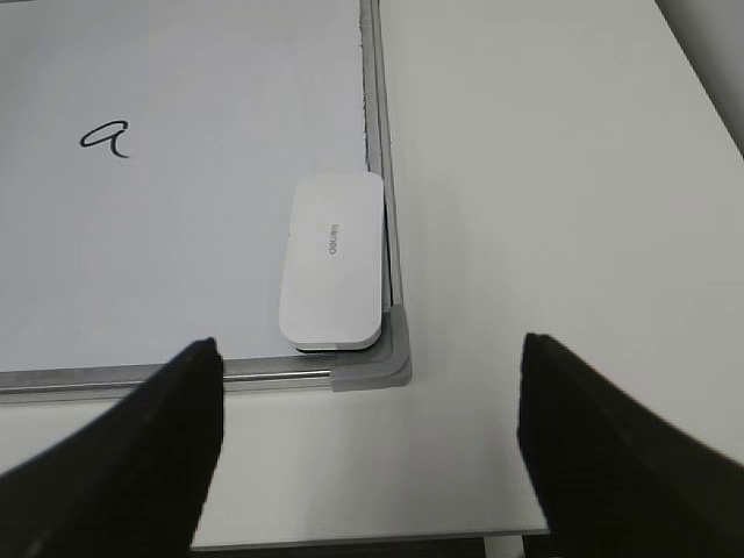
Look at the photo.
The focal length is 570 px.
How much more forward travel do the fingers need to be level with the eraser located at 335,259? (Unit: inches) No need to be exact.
approx. 9 inches

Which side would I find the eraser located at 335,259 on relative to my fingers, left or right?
left

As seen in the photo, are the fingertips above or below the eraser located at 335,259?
below

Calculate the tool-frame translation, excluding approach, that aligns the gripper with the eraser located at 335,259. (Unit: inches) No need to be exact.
1 inch left; 3 inches down

